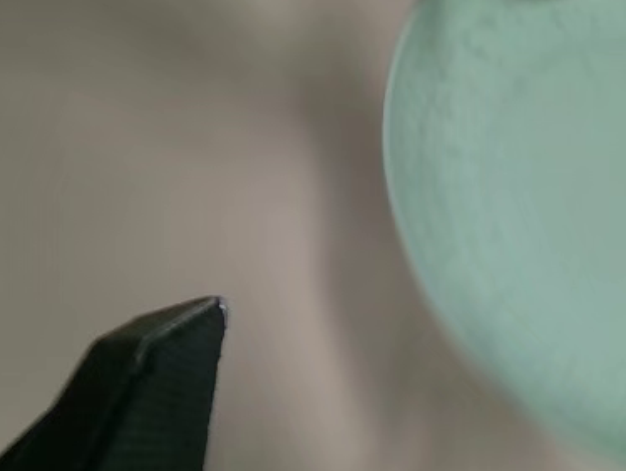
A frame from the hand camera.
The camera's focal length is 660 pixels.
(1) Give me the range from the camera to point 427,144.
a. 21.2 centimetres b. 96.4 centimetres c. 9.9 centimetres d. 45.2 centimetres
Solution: a
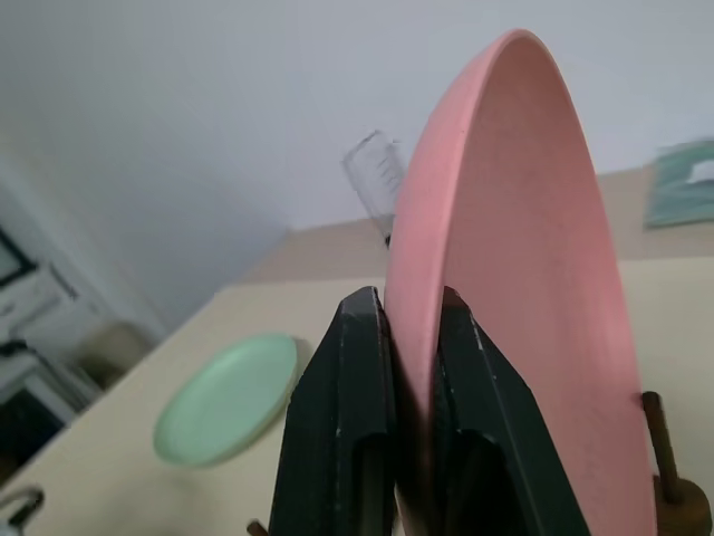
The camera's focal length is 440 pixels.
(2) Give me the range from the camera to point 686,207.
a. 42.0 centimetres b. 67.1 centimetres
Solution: a
